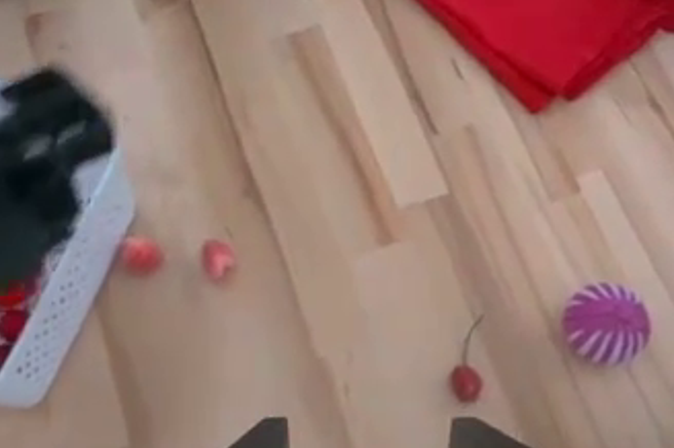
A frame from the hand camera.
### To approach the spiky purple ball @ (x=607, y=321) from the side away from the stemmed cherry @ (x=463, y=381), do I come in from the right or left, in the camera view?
right

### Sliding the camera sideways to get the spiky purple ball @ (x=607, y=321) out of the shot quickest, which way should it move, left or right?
left

